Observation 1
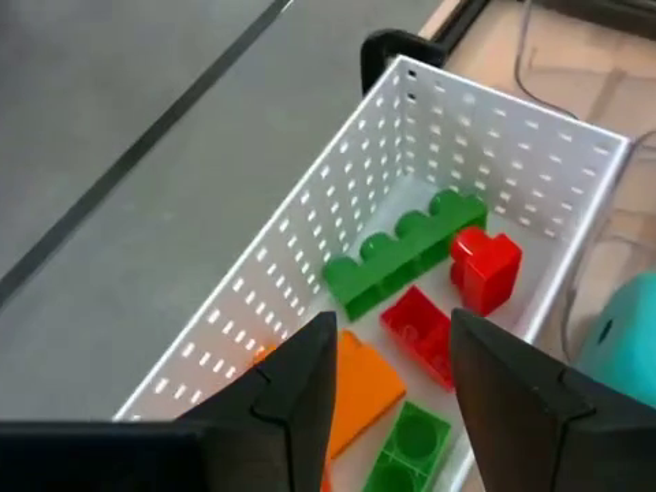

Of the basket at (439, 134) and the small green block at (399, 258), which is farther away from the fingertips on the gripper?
basket
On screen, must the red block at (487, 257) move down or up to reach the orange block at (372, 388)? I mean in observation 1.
down
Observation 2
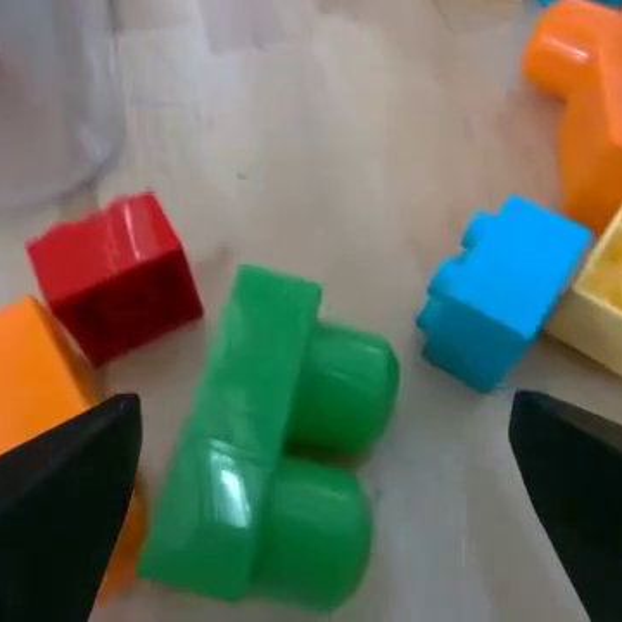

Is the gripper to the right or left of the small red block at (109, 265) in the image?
right
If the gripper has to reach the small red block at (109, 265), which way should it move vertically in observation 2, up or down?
up
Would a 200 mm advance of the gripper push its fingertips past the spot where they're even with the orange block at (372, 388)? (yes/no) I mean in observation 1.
Yes
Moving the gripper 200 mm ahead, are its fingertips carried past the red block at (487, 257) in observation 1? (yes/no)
Yes
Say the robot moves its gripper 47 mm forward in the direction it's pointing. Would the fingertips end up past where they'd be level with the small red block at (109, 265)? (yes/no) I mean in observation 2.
Yes
